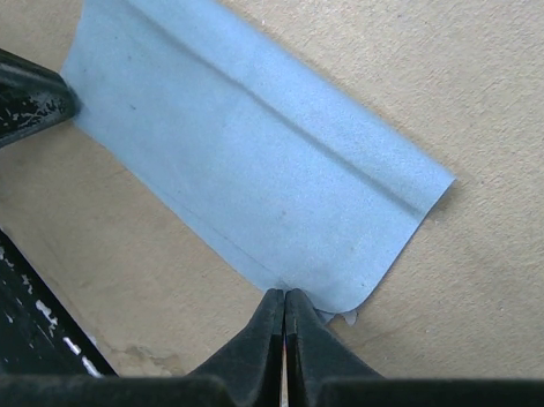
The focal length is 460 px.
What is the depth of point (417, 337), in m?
0.141
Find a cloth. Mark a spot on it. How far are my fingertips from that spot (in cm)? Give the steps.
Where the fingertips would meet: pixel (284, 298), depth ≈ 15.0 cm
Cloth: pixel (246, 152), depth ≈ 14.8 cm
Forward = object depth - fingertip depth = 14.8 - 15.0 = -0.2 cm
Right of the fingertips ≈ -1.2 cm
Down from the fingertips ≈ -4.8 cm
Straight-line distance = √(forward² + right² + down²) = √((-0.2)² + (-1.2)² + (-4.8)²) = 5.0 cm
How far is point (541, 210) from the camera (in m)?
0.123
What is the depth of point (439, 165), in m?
0.125
